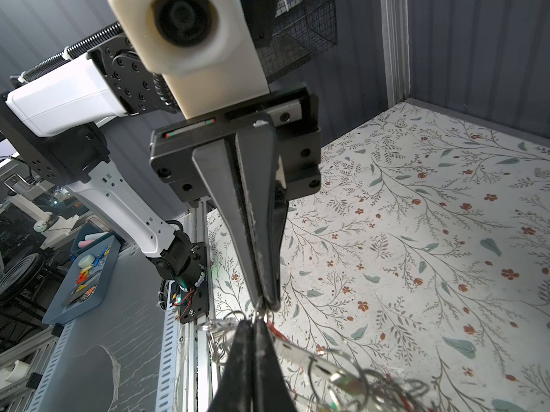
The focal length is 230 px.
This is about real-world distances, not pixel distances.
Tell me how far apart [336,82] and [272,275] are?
2.522 feet

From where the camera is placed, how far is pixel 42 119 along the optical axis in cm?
26.0

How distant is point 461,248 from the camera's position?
0.408 m

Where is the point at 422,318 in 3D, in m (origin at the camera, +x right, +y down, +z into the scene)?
(0.212, 0.154, 0.363)

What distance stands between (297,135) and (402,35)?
0.772 meters

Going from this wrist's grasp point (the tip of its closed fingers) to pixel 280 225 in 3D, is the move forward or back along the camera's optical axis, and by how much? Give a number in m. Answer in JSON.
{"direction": "forward", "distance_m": 0.048}

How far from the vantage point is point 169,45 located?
75 mm

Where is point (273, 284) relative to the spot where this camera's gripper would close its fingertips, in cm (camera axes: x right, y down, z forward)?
(0.9, -1.7, 0.4)

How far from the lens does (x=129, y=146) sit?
0.645 m

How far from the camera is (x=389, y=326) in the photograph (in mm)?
370

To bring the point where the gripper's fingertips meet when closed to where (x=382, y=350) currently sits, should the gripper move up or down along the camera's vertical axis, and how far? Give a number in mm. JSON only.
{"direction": "down", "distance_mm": 146}

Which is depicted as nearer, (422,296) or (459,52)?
(422,296)

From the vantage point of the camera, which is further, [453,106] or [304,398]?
[453,106]

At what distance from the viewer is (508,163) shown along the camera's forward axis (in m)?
0.480

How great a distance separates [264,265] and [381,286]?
1.235 feet

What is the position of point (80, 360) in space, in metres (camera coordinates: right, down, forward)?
(-0.480, 0.358, 0.533)

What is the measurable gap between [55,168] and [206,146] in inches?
13.12

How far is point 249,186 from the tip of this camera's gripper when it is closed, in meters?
0.059

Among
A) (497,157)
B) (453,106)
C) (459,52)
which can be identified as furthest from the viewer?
(453,106)

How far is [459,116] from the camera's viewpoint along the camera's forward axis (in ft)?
2.048

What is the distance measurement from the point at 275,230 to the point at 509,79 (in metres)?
0.664

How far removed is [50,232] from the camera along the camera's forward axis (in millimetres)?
1029

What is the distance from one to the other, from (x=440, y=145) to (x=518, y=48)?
0.627 ft

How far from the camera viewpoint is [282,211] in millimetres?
148

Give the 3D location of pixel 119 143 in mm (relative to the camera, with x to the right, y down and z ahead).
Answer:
(-457, -172, 633)

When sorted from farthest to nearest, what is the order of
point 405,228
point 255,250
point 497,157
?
point 497,157
point 405,228
point 255,250

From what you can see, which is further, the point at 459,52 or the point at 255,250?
the point at 459,52
